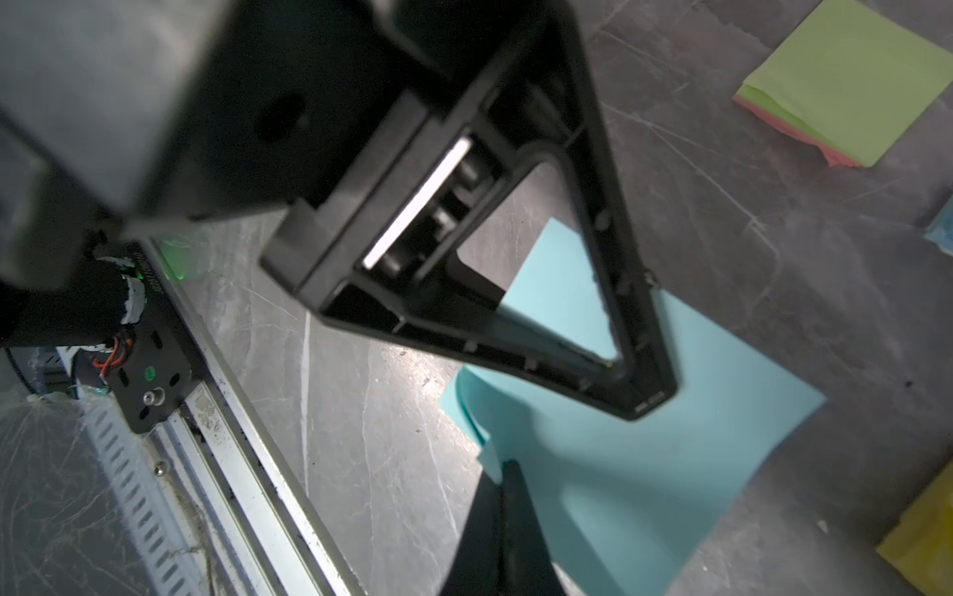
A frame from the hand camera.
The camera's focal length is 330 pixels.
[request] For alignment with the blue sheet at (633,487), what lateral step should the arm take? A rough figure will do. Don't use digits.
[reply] right four centimetres
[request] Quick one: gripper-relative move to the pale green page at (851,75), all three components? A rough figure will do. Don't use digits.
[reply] right twenty centimetres, up ten centimetres, forward fifteen centimetres
